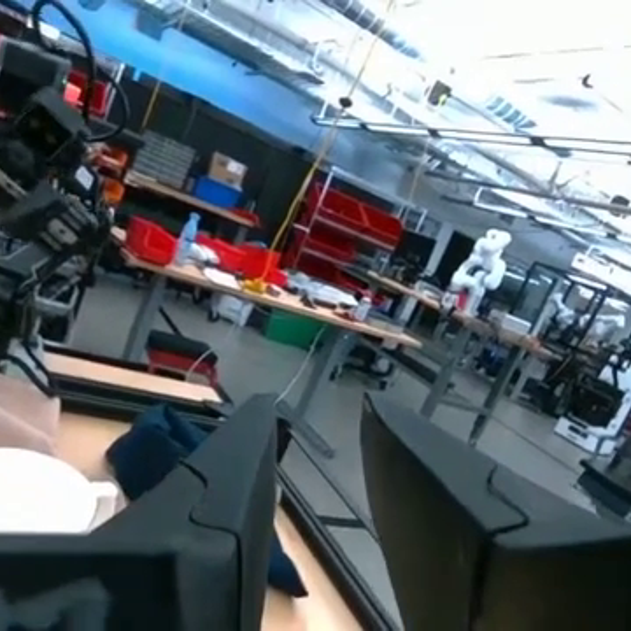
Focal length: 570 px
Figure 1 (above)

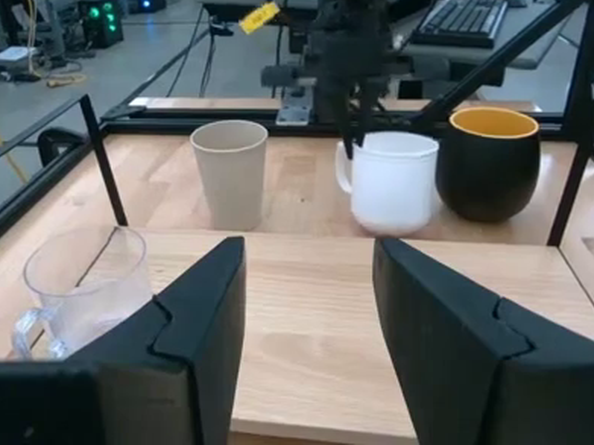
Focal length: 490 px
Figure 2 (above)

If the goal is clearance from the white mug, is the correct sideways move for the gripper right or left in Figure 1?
right

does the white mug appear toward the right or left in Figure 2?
right

